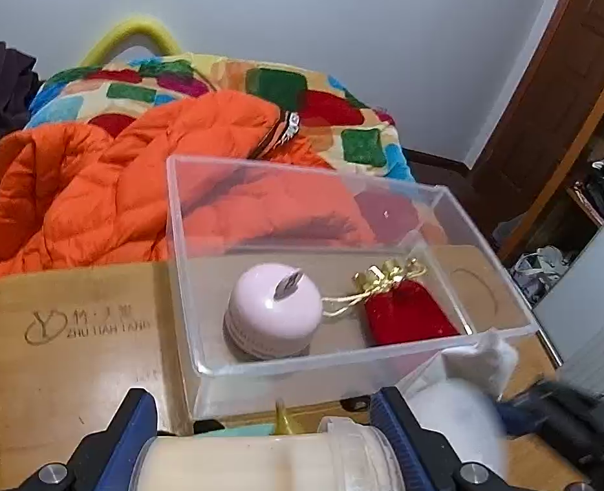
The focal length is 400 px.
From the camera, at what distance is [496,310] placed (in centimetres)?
30.2

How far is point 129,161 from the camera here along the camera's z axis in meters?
0.38

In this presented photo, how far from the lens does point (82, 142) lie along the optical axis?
0.38 m

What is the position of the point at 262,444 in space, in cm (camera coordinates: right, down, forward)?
(-0.9, 5.1, 9.2)

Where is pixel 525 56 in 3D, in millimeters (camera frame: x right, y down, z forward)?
(1436, -1237, 2042)

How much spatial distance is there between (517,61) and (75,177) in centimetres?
266.1

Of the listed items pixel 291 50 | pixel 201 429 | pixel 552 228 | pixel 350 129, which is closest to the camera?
pixel 201 429

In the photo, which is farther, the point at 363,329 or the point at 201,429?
the point at 363,329

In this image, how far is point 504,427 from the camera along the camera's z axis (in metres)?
0.17

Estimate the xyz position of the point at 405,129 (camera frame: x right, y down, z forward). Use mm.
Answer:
(636, -721, 2318)

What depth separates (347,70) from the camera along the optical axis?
1919 millimetres

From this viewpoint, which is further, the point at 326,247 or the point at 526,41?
the point at 526,41

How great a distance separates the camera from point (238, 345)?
0.24 m

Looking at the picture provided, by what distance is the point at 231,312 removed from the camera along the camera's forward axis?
0.790ft

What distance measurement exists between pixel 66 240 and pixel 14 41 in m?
1.59

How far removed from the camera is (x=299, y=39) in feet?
5.62

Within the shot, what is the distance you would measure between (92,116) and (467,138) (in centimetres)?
245.2

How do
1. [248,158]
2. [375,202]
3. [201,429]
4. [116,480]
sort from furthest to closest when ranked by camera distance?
[248,158], [375,202], [201,429], [116,480]

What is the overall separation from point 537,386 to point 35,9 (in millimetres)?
1860

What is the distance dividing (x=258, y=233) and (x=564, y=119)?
7.477ft

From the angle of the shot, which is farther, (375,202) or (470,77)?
(470,77)

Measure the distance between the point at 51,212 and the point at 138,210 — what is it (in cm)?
9.2

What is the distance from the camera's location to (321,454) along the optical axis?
8.6 cm
